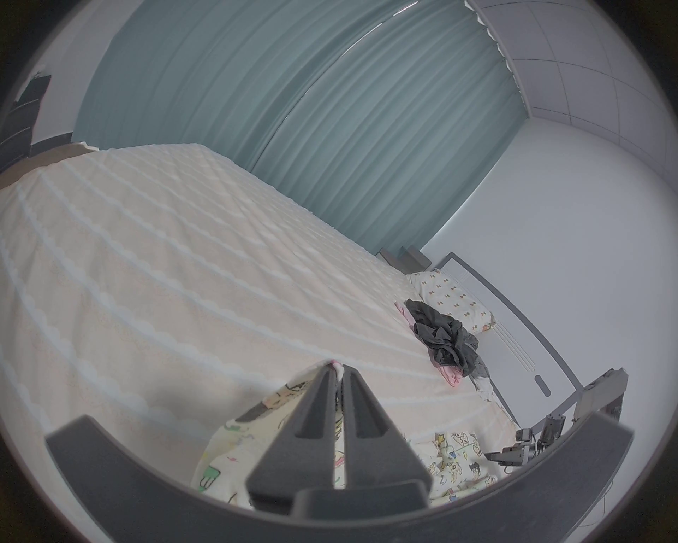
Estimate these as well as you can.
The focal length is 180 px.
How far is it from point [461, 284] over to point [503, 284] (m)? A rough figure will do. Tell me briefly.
Just about 0.3 metres.
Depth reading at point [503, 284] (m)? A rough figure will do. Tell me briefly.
Looks like 1.0 metres.
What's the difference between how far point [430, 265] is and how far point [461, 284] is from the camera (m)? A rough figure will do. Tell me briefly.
Roughly 0.3 metres farther from the camera.
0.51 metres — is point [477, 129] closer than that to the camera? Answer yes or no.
No
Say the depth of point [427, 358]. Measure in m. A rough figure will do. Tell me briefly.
The camera is 0.6 metres from point [427, 358].
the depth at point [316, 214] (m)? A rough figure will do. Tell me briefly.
1.3 metres, roughly.
